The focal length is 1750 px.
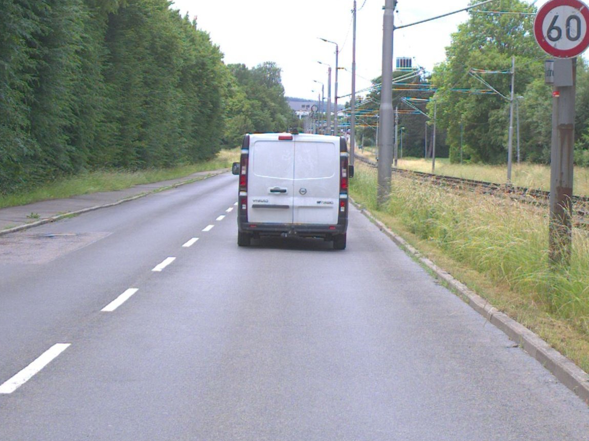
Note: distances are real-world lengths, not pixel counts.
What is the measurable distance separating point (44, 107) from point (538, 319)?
38721 mm

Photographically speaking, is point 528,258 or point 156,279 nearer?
point 528,258

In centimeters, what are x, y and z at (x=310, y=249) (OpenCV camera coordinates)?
(27, 49, 2897)

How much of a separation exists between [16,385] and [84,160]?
57317 millimetres

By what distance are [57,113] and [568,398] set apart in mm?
46162

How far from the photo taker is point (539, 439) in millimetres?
9871

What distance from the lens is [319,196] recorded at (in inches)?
1116

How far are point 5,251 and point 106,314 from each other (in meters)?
11.2

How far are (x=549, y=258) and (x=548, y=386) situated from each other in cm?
406

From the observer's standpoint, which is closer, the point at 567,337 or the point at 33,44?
the point at 567,337

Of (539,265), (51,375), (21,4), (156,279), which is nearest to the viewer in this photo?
(51,375)

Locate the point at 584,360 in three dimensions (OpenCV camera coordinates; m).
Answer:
(2.13, 1.03, 12.87)

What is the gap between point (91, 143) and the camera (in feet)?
236

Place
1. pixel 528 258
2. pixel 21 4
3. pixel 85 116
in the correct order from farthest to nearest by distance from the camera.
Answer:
pixel 85 116
pixel 21 4
pixel 528 258

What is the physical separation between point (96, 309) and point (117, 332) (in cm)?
239

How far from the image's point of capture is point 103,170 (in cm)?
7054

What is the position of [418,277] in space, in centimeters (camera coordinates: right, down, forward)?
(163, 75, 2305)

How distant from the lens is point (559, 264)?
16089 mm

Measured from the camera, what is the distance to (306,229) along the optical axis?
28.2 m

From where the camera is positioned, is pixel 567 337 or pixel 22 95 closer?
pixel 567 337

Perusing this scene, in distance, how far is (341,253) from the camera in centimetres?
2858

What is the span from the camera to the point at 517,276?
20298 mm

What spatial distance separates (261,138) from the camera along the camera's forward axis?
2833cm
